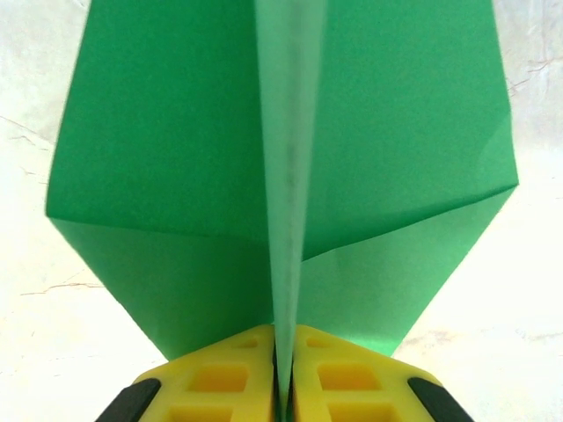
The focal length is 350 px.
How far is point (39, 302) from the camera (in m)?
0.104
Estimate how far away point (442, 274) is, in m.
0.107
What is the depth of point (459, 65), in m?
0.081
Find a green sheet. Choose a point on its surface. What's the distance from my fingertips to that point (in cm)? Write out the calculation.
Where the fingertips would meet: pixel (282, 342), depth ~ 9.3 cm
Green sheet: pixel (243, 140), depth ~ 8.4 cm
Forward = object depth - fingertip depth = 8.4 - 9.3 = -0.9 cm
Right of the fingertips ~ -1.0 cm
Down from the fingertips ~ -5.3 cm
Distance = sqrt(forward**2 + right**2 + down**2) = sqrt((-0.9)**2 + (-1.0)**2 + (-5.3)**2) = 5.5 cm
